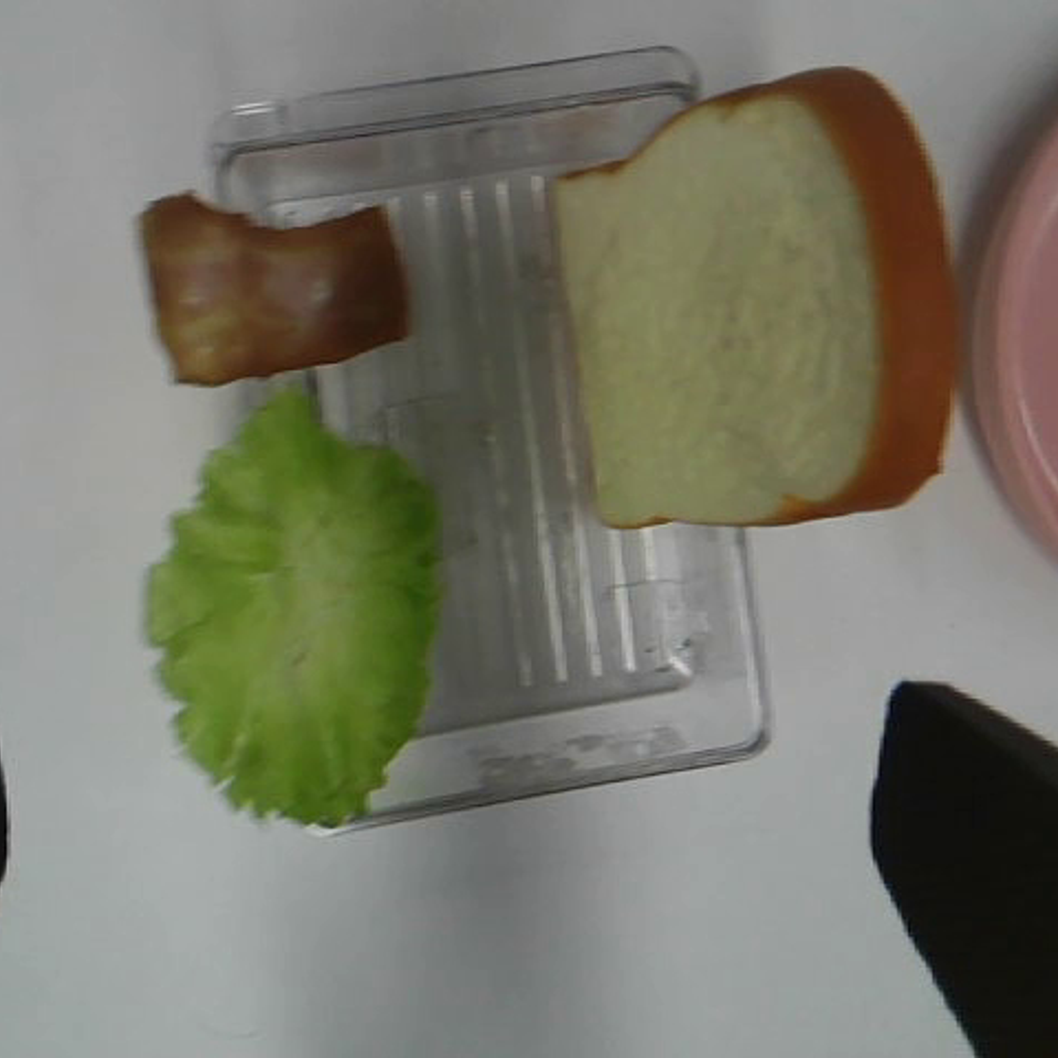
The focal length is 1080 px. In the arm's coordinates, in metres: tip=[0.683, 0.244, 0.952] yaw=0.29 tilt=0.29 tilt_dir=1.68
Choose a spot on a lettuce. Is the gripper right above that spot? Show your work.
Lettuce: at (294, 589)
Going straight down, the gripper lands at: (387, 528)
Error right in the picture: about -0.026 m
Error up in the picture: about -0.012 m
Picture right, in the arm's axes = (cos(yaw), sin(yaw)) = (cos(0.29), sin(0.29)) = (0.958, 0.286)
Picture up, in the arm's axes = (-sin(yaw), cos(yaw)) = (-0.286, 0.958)
Move = error right * picture right + error up * picture up = -0.026 * (0.958, 0.286) + (-0.012) * (-0.286, 0.958) = (-0.021, -0.019) m
Target = tip + move = (0.683, 0.244) + (-0.021, -0.019) = (0.662, 0.225) m
Distance to move = sqrt((-0.021)^2 + (-0.019)^2) = 0.028 m
Lined up (within 0.02 m)? 0.028 >= 0.02, so no
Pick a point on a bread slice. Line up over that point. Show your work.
Bread slice: at (759, 274)
Going straight down, the gripper lands at: (387, 528)
Error right in the picture: about 0.078 m
Error up in the picture: about 0.069 m
Picture right, in the arm's axes = (cos(yaw), sin(yaw)) = (cos(0.29), sin(0.29)) = (0.958, 0.286)
Picture up, in the arm's axes = (-sin(yaw), cos(yaw)) = (-0.286, 0.958)
Move = error right * picture right + error up * picture up = 0.078 * (0.958, 0.286) + 0.069 * (-0.286, 0.958) = (0.055, 0.088) m
Target = tip + move = (0.683, 0.244) + (0.055, 0.088) = (0.738, 0.332) m
Distance to move = sqrt(0.055^2 + 0.088^2) = 0.104 m
Lined up to begin with (within 0.02 m)? 0.104 >= 0.02, so no
